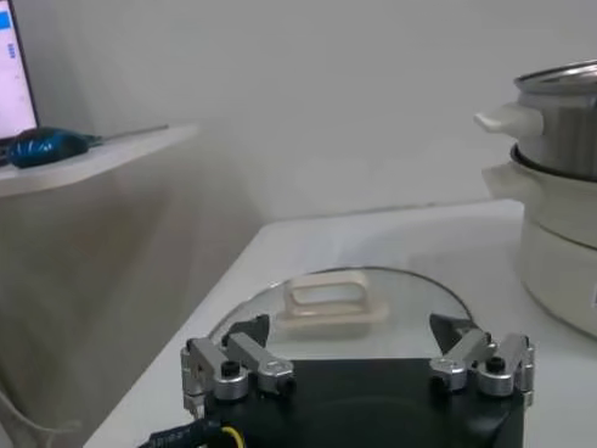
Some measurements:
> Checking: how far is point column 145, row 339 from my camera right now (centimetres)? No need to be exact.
97 cm
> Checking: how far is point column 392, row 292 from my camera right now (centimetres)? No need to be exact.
47 cm
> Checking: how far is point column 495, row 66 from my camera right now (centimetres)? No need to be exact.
61 cm
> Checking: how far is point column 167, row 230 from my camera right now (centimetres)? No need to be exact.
85 cm
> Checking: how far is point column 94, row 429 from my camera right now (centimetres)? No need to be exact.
115 cm
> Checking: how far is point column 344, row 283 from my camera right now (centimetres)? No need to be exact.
38 cm
